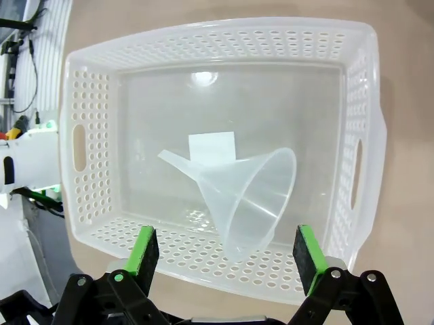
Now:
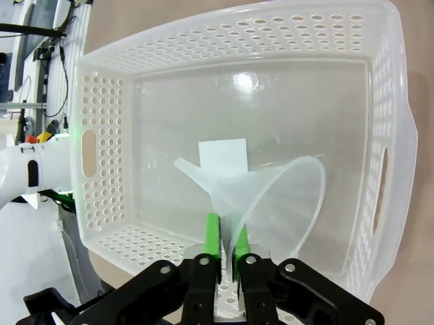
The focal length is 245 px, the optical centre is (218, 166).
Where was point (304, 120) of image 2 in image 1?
[286, 116]
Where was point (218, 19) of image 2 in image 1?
[222, 27]
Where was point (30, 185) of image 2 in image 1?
[6, 182]
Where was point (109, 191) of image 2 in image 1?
[98, 185]
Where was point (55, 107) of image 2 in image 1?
[23, 103]
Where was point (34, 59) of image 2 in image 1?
[2, 53]
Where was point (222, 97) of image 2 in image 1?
[210, 94]
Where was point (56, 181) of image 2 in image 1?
[32, 177]
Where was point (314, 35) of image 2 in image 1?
[301, 45]
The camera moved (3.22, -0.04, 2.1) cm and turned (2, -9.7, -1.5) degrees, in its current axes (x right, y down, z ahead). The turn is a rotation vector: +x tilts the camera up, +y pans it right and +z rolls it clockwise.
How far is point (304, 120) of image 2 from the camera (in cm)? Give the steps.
Same point in image 1: (286, 116)
Lens distortion: too large to triangulate
Estimated depth ~ 18.9 cm
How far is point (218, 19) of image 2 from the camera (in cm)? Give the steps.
Same point in image 1: (222, 27)
Lens distortion: too large to triangulate
Estimated depth ~ 13.6 cm
